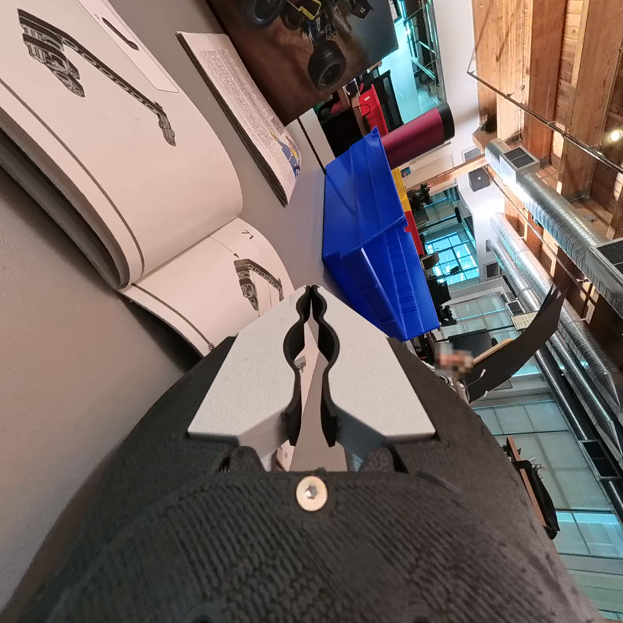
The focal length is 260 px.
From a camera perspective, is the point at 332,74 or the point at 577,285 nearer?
the point at 332,74

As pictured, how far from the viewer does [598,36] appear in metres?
2.90

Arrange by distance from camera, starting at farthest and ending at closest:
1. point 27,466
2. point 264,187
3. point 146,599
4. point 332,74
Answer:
1. point 332,74
2. point 264,187
3. point 27,466
4. point 146,599

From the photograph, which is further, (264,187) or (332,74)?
(332,74)

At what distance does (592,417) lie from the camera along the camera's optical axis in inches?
184.43

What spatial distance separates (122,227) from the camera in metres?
0.09

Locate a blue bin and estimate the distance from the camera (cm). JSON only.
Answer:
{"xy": [367, 219], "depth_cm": 30.2}

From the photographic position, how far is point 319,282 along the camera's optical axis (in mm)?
288

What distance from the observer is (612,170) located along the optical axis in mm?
3550

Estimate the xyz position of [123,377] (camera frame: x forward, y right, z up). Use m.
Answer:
(0.093, -0.067, -0.024)

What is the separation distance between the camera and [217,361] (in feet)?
0.28

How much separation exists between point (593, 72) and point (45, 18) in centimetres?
534.9

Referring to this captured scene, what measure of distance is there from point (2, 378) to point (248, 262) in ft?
0.36

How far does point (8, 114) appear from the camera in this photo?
6.9 centimetres

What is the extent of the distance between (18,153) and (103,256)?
1.38 inches

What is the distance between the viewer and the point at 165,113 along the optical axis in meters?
0.12

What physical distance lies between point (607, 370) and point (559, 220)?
2.64m

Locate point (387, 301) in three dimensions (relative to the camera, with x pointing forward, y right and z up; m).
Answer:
(0.348, 0.101, 0.013)

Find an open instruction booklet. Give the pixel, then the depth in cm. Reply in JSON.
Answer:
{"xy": [189, 269], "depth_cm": 12.4}
